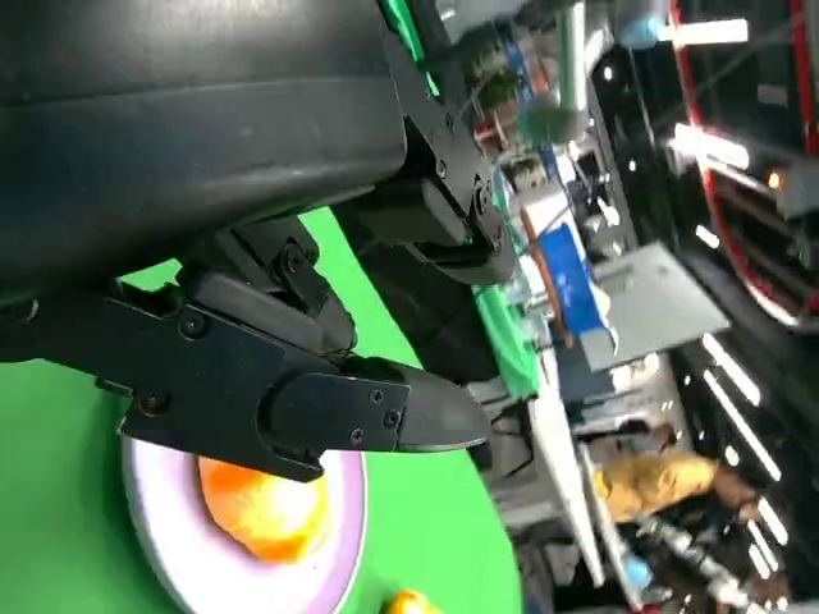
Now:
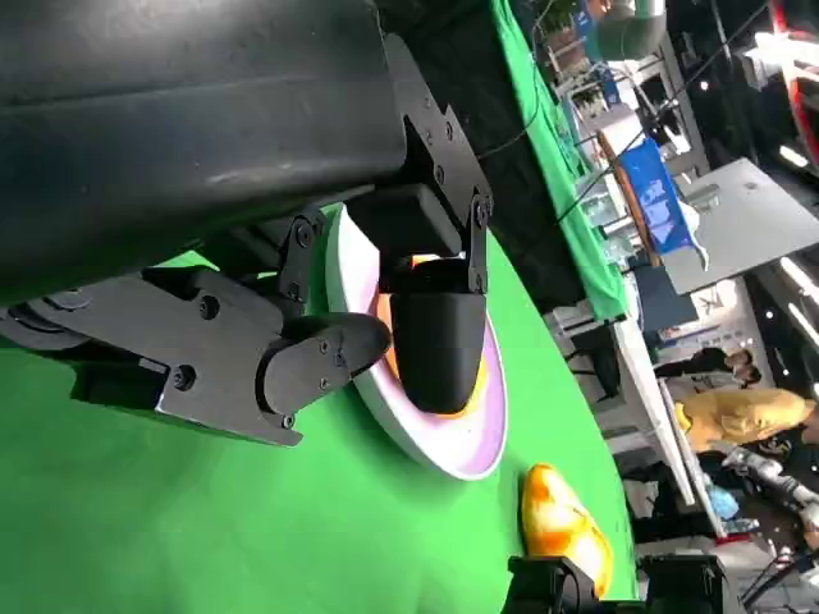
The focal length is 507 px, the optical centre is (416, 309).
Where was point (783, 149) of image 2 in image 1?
[700, 229]
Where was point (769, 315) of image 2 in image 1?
[687, 381]
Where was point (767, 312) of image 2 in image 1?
[684, 378]
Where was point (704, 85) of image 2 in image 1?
[632, 165]
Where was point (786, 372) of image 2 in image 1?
[701, 436]
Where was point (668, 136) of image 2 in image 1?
[600, 207]
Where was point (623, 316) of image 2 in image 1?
[536, 394]
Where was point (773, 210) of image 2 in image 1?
[680, 295]
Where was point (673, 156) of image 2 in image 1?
[604, 227]
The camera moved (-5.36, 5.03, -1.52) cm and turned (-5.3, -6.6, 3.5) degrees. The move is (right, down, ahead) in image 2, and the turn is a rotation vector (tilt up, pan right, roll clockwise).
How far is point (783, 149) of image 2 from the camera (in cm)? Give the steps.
In image 1: (700, 229)
Lens distortion: small
With the camera's turn undone = (700, 229) rotated by (5.3, 6.6, -3.5) degrees = (782, 151)
Shift in y = 151 − 149 = 2 px, too small to triangulate
Depth ≈ 527.3 cm
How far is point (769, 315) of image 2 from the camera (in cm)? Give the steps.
In image 1: (687, 381)
Lens distortion: small
With the camera's turn undone = (687, 381) rotated by (5.3, 6.6, -3.5) degrees = (768, 318)
Shift in y = 318 − 315 = 3 px, too small to triangulate
Depth ≈ 484.4 cm
